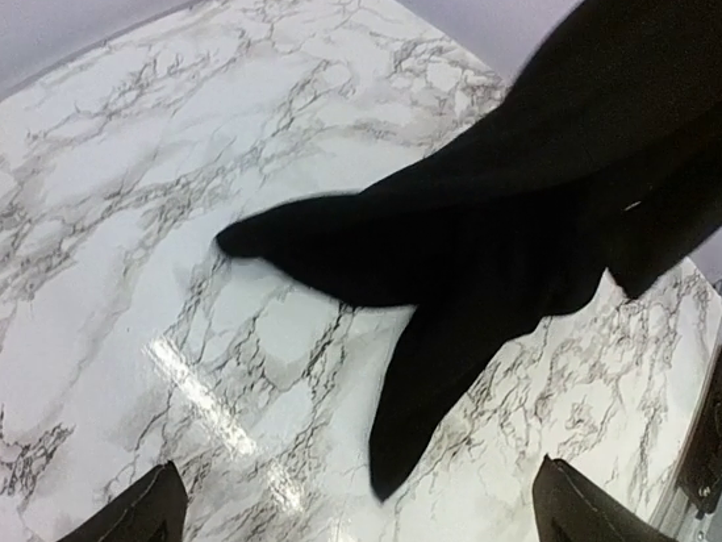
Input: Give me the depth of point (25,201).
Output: About 28.7 centimetres.
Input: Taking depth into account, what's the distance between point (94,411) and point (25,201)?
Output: My estimate is 18.3 centimetres.
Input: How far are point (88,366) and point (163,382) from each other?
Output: I'd say 5.5 centimetres.
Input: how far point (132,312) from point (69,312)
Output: Approximately 4.9 centimetres.
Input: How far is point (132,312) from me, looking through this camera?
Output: About 27.6 centimetres.
